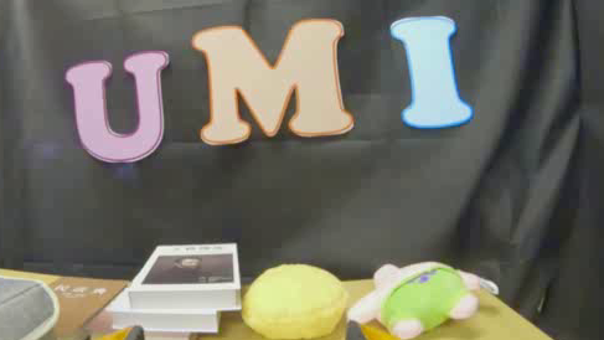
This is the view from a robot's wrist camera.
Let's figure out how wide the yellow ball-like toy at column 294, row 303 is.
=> That'd be about 16.1 centimetres.
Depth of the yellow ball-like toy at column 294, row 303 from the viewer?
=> Looks like 58.3 centimetres.
